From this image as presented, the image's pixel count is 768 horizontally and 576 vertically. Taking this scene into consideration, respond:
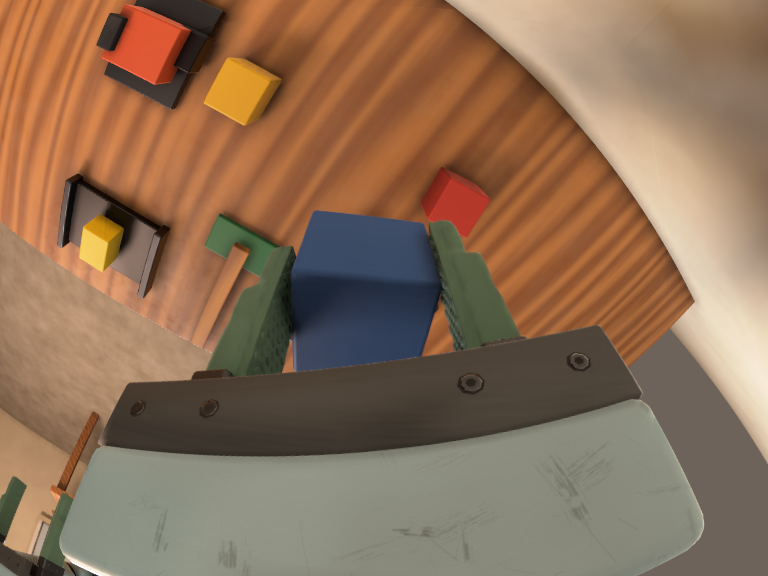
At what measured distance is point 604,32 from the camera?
0.146 m

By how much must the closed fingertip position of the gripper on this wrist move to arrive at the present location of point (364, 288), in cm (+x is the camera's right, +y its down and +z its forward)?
(0.2, 1.5, -3.6)

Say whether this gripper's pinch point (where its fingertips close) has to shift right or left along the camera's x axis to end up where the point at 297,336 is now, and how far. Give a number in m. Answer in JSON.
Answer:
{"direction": "left", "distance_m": 0.023}

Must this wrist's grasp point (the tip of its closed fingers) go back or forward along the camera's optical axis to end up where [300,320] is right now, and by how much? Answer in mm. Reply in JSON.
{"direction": "back", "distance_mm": 29}

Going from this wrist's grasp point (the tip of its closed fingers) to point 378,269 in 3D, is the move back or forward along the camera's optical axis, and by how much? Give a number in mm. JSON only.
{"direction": "back", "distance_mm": 34}

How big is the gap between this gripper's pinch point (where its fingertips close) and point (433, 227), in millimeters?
32

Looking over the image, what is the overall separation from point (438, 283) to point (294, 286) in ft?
0.155

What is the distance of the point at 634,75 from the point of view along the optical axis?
161mm

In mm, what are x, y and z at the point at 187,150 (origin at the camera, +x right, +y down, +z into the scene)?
(-223, -156, 344)

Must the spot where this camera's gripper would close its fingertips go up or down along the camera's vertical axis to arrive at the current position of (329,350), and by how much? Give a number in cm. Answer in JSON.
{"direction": "down", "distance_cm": 3.8}

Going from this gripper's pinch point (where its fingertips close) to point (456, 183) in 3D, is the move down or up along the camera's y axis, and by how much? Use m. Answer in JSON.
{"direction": "up", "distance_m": 0.088}

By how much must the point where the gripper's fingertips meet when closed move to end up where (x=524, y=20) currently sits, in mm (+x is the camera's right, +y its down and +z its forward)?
(118, -194, 58)

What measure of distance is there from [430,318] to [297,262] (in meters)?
0.049

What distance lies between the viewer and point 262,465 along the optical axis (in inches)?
1.99

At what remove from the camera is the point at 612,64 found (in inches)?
6.79

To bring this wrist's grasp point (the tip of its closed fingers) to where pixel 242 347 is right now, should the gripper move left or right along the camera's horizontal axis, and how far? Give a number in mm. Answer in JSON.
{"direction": "left", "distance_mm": 32}

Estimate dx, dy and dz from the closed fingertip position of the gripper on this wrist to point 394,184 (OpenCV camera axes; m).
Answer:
(0.020, -0.100, 0.235)

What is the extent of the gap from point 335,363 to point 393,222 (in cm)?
6.3

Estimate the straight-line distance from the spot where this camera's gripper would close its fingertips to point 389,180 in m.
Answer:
0.255

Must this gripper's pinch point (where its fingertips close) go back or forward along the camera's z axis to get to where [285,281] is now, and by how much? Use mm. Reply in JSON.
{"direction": "back", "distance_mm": 19}
